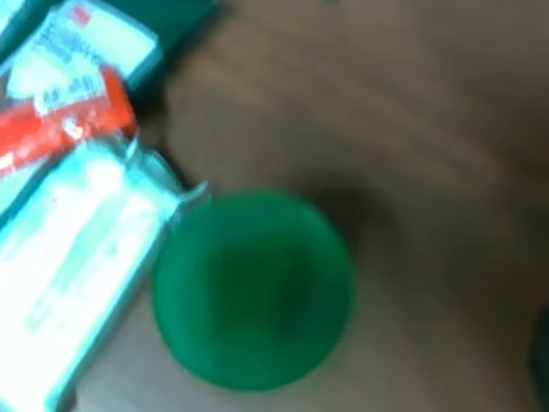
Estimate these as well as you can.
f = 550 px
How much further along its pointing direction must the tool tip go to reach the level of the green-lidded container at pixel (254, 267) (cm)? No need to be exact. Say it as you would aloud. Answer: Eight centimetres.
